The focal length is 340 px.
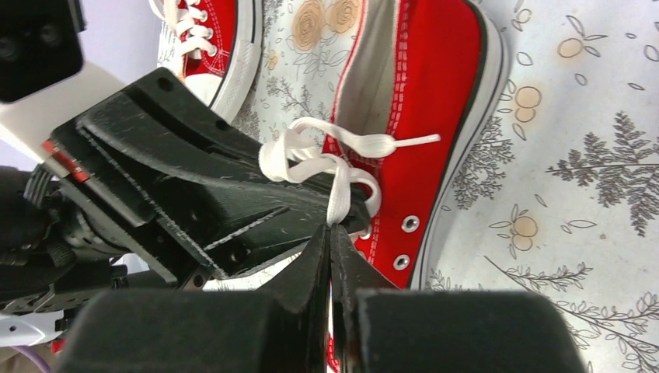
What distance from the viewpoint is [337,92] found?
0.15m

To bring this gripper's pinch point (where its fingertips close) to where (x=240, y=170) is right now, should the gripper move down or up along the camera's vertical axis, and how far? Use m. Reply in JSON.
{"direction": "up", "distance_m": 0.027}

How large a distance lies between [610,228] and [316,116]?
0.19 meters

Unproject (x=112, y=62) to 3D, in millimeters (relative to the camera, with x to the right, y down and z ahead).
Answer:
(-387, -224, 583)

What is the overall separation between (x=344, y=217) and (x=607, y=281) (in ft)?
0.36

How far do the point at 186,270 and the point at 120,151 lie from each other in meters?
0.07

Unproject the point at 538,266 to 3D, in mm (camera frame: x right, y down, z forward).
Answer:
(95, 35, 154)

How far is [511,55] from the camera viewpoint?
0.16m

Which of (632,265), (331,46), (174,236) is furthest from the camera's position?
(331,46)

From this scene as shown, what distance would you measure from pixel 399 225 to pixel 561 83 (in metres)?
0.09

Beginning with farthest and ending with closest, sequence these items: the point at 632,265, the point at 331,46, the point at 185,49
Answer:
the point at 185,49 → the point at 331,46 → the point at 632,265

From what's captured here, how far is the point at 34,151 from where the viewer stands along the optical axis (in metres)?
0.14

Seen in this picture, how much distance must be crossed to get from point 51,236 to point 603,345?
295mm

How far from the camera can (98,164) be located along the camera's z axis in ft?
0.45

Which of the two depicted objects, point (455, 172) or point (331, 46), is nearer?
point (455, 172)

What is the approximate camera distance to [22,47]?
0.13 meters

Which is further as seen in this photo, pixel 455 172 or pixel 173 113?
pixel 455 172

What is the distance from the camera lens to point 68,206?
19.2cm

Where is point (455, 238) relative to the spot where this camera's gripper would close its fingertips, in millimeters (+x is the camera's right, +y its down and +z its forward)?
(68, 8, 33)

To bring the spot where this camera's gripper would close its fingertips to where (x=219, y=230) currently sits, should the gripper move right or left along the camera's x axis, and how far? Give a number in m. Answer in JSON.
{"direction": "left", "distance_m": 0.056}

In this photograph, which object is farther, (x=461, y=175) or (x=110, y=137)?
(x=461, y=175)

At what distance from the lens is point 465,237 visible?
7.03 inches

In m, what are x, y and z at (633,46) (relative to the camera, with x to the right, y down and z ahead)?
(0.115, -0.055, 0.127)

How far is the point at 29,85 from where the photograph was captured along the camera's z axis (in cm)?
13.6

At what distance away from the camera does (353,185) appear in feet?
0.49

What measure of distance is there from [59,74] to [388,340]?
182mm

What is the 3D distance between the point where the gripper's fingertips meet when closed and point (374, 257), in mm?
27
